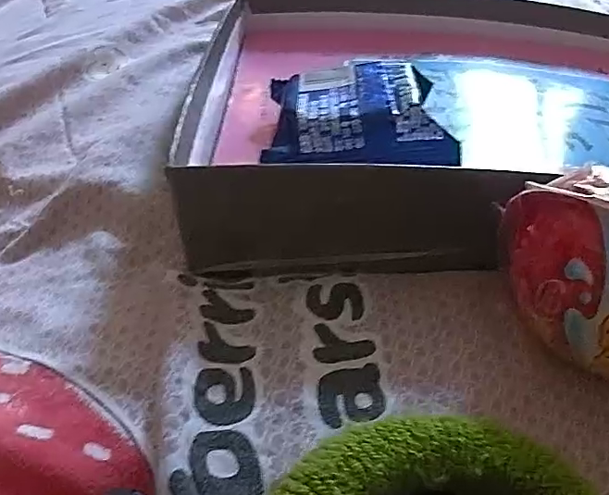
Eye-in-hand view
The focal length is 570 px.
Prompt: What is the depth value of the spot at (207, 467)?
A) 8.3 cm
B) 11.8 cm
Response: B)

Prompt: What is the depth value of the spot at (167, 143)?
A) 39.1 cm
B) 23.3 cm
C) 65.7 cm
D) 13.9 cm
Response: B)

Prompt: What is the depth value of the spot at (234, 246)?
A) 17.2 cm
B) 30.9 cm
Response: A)

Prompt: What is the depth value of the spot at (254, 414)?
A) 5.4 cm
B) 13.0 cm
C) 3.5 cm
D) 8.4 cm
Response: B)

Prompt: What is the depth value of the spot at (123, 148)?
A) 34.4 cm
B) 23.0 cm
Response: B)

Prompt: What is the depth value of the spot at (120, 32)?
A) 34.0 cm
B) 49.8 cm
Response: A)

